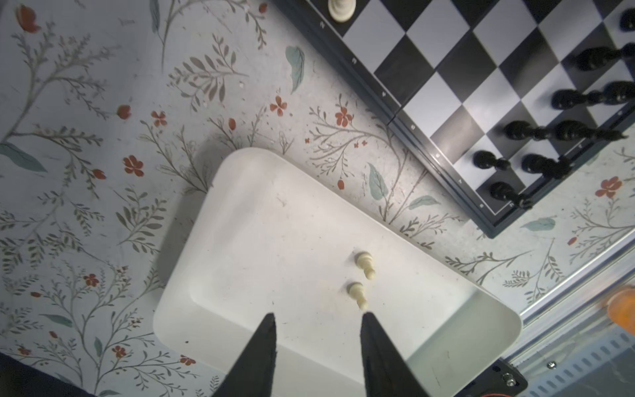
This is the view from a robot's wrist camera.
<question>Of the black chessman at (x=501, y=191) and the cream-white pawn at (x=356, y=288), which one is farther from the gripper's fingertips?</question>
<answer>black chessman</answer>
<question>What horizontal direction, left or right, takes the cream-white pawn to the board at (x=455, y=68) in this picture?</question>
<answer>right</answer>
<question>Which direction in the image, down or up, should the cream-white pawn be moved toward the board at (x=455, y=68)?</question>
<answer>up</answer>
